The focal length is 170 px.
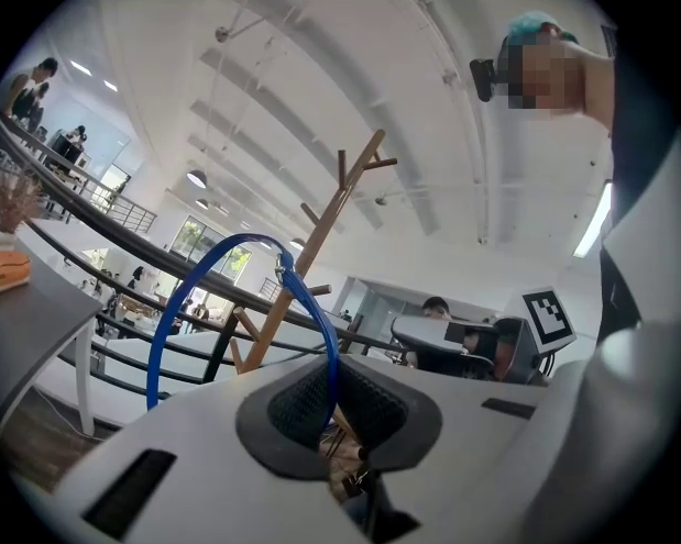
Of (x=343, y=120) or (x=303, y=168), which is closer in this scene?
(x=343, y=120)

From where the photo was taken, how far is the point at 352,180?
0.394 metres

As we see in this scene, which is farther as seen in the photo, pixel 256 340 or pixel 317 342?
pixel 317 342

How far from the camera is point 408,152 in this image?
86.87 inches

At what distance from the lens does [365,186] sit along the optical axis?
134.92 inches

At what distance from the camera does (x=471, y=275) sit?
2839 mm

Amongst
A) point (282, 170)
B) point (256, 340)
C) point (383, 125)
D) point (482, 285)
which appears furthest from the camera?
point (282, 170)

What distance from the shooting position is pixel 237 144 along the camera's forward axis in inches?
119.49

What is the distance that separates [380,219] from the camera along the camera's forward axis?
13.870 ft

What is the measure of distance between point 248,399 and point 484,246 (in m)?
4.163

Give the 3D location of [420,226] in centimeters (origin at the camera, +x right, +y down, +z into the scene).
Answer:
(188.9, -105.9, 364.5)

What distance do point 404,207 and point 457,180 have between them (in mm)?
1291

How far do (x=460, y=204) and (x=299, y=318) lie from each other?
319.8cm

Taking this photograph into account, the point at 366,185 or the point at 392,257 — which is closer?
the point at 366,185

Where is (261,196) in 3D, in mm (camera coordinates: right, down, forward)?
(-2533, -2464, 4763)

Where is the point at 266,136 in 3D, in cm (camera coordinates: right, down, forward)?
(-162.7, -306.7, 293.3)

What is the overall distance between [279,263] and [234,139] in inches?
195.40

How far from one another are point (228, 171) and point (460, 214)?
19.815 feet

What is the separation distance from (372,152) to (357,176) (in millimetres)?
119

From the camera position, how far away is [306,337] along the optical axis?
2.958m

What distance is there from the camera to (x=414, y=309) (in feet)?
16.300

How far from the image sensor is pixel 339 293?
4.855m

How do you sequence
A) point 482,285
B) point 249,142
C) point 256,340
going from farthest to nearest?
point 249,142 > point 482,285 > point 256,340
